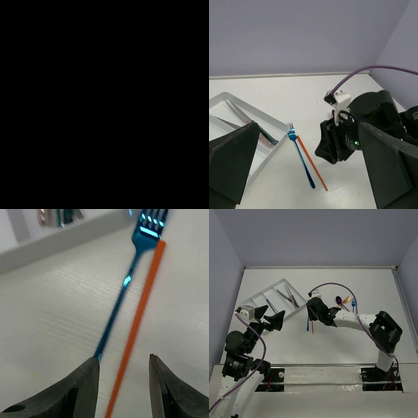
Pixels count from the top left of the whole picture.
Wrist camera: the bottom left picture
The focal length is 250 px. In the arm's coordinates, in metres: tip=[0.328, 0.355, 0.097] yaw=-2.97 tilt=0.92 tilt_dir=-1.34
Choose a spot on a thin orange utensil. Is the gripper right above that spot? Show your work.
Thin orange utensil: pixel (134, 325)
Going straight down, the gripper lands at: (133, 354)
Offset right in the image ≈ 0.001 m
Offset up in the image ≈ 0.026 m
Image right, in the arm's axes = (cos(yaw), sin(yaw)) = (cos(-2.97), sin(-2.97)) = (-0.985, -0.171)
Image up, in the arm's axes = (-sin(yaw), cos(yaw)) = (0.171, -0.985)
Move = offset right * image right + offset up * image up = 0.001 * (-0.985, -0.171) + 0.026 * (0.171, -0.985) = (0.003, -0.026) m
Goal = tip + move = (0.328, 0.355) + (0.003, -0.026) = (0.331, 0.329) m
Length of the move = sqrt(0.003^2 + (-0.026)^2) = 0.026 m
Lined up (within 0.02 m)? 0.026 >= 0.02, so no
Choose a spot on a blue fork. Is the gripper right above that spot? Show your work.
Blue fork: pixel (125, 281)
Going straight down, the gripper lands at: (133, 354)
Offset right in the image ≈ -0.005 m
Offset up in the image ≈ 0.065 m
Image right, in the arm's axes = (cos(yaw), sin(yaw)) = (cos(-2.97), sin(-2.97)) = (-0.985, -0.171)
Image up, in the arm's axes = (-sin(yaw), cos(yaw)) = (0.171, -0.985)
Move = offset right * image right + offset up * image up = -0.005 * (-0.985, -0.171) + 0.065 * (0.171, -0.985) = (0.016, -0.063) m
Goal = tip + move = (0.328, 0.355) + (0.016, -0.063) = (0.344, 0.292) m
Length of the move = sqrt(0.016^2 + (-0.063)^2) = 0.065 m
Lined up (within 0.02 m)? 0.065 >= 0.02, so no
